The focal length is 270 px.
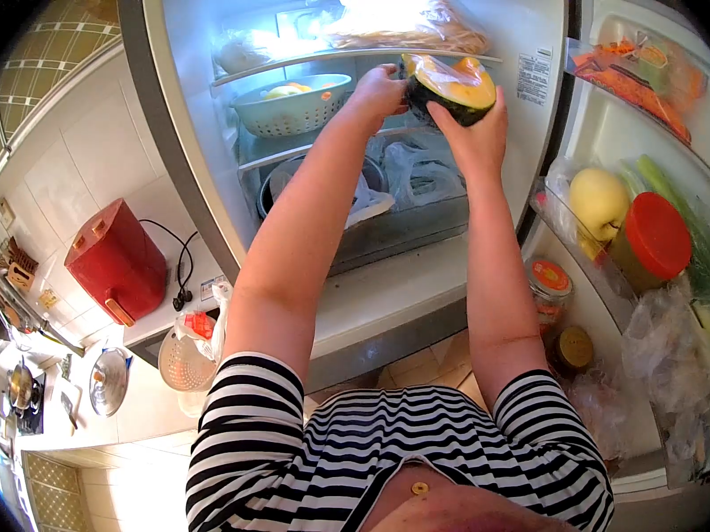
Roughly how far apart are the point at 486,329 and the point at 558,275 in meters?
0.180

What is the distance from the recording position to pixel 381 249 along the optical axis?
1.826ft

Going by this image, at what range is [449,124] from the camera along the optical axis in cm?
28.1

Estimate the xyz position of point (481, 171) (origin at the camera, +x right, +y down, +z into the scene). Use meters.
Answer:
(0.148, -0.113, 0.283)

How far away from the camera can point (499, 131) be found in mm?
268

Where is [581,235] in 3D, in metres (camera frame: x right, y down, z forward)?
(0.259, -0.040, 0.230)

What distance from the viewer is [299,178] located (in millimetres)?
262

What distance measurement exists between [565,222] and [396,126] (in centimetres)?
28.4

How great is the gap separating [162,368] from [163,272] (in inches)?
11.76

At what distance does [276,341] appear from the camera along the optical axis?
0.771ft

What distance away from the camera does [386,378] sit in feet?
4.539

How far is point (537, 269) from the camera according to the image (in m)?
0.373

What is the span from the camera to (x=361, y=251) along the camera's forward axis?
1.746 ft

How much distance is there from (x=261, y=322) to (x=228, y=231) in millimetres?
108

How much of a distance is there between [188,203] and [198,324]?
0.450m

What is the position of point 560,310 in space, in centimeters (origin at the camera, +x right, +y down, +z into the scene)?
(32.9, 6.6, 33.9)

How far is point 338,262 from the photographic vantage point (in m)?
0.526
